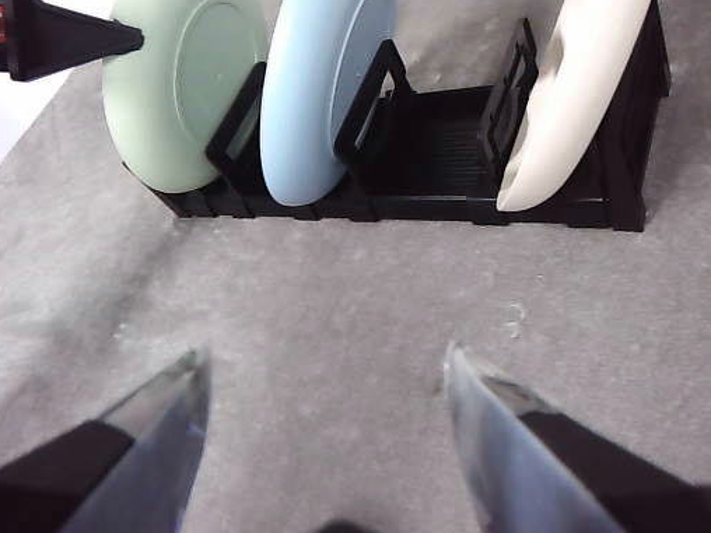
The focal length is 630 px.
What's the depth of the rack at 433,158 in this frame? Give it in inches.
about 18.3 inches
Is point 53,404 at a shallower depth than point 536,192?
no
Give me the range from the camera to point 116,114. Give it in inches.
about 16.8 inches
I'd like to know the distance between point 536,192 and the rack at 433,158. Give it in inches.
about 6.1 inches
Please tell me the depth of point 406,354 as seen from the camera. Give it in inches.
about 15.3 inches
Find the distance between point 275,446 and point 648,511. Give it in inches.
about 13.7 inches
